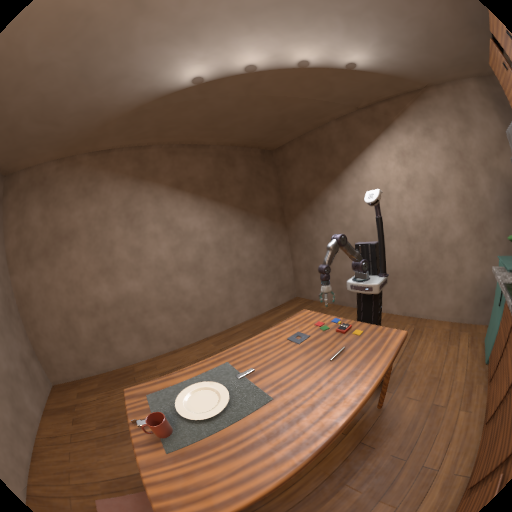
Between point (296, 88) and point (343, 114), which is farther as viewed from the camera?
point (343, 114)

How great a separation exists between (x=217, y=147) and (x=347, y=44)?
8.230ft

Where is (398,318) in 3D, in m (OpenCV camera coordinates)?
(1.997, 0.876, 2.289)

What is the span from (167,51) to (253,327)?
138.39 inches

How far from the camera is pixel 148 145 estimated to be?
2.357 m

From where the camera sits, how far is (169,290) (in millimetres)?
2627

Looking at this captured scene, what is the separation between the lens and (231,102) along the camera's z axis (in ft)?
6.086

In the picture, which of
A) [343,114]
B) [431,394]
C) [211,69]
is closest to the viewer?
[431,394]

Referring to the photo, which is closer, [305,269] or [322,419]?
[322,419]

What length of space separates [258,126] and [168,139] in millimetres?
1312

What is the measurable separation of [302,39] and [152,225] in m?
2.686

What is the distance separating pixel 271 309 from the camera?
3677mm

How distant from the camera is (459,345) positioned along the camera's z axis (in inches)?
50.06

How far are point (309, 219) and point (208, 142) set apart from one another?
2.118 metres

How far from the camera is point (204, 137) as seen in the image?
2.622m

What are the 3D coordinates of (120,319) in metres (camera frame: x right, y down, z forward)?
(-1.791, 0.840, 2.203)

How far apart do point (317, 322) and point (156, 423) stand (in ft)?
4.033

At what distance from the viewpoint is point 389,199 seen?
2.213 meters

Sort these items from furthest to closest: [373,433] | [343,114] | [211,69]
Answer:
[343,114] > [211,69] > [373,433]

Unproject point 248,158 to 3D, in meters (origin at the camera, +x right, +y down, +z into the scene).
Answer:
(-0.134, -1.739, 3.364)

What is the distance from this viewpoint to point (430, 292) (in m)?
1.946

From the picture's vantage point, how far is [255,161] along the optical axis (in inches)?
135.98
